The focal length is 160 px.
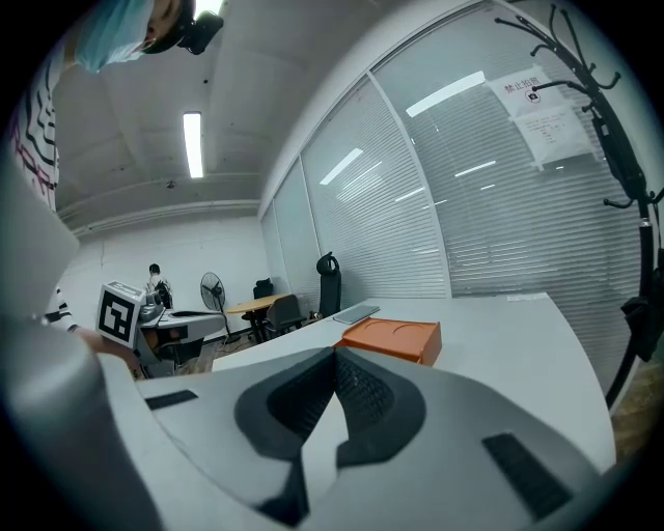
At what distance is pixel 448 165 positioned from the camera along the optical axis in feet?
1.903

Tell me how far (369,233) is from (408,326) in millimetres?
750

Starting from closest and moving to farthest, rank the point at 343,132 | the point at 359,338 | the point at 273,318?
the point at 359,338
the point at 343,132
the point at 273,318

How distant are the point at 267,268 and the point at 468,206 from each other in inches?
142.89

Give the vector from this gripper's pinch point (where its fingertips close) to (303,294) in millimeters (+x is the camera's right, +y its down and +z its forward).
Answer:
(-409, 297, 1981)

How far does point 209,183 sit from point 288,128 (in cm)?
233.2

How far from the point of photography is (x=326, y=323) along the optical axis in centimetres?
81.5

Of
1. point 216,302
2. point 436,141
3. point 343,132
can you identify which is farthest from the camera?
point 216,302

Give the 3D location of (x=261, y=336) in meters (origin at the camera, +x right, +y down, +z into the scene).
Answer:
(-1.202, 1.139, 2.358)

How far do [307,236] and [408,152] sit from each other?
1268 millimetres

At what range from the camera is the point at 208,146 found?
1975 millimetres

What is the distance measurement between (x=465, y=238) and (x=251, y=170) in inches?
161.80

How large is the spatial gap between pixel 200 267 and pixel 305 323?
2.884m

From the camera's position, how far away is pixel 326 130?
116.1cm

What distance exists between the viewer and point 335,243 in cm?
135.2

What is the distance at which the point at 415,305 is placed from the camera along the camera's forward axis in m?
0.749

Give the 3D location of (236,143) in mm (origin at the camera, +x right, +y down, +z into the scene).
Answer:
(-1834, -2334, 2184)

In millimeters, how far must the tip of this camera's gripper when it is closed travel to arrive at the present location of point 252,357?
621

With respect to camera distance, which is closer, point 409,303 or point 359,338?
point 359,338

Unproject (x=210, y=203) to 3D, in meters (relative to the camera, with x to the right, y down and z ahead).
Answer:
(-2.436, -1.269, 2.479)

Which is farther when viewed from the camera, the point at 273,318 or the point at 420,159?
the point at 273,318

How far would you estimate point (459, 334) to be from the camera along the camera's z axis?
1.282 feet

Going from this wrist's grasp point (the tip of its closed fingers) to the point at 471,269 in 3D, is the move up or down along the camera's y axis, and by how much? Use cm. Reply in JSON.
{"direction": "up", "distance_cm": 4.9}

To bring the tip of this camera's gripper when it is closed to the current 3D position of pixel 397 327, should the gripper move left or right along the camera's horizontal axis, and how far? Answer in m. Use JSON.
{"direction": "right", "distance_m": 0.193}

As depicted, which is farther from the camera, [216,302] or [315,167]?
[216,302]

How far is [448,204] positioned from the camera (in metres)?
0.635

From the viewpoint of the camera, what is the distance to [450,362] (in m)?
0.296
